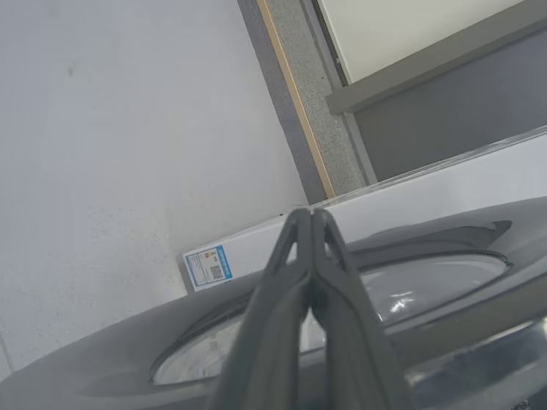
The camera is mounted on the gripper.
**Point 481,184 or point 32,354: which one is nearer the camera?**
point 481,184

**how far is point 32,354 from point 489,162 in real life
I need it in cm.**
73.5 centimetres

**Tell me the distance from the viewpoint to point 12,282. I need it in cm.**
61.5 centimetres

**From the camera, how far is point 509,156, in cm?**
41.5 centimetres

**In this picture, how far from the camera is point 489,162, in cm?**
42.6 centimetres

**please estimate depth for point 523,194
I need it in cm.**
41.4 centimetres

**If you stretched a string from point 12,282 straight to point 509,156, how long would it be, in cm?**
75.3 centimetres

